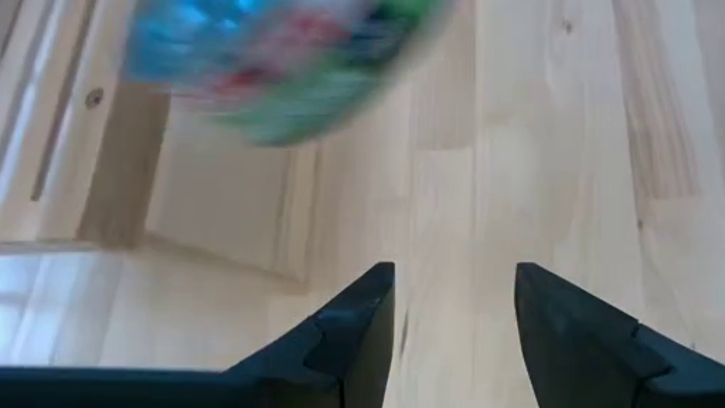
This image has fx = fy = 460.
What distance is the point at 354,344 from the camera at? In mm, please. 71 mm
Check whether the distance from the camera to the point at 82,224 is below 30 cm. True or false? true
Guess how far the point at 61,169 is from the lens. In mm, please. 177 mm
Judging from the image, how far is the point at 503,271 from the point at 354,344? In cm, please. 21.4 cm
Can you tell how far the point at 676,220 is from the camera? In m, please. 0.241 m
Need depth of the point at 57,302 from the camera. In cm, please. 38.0 cm
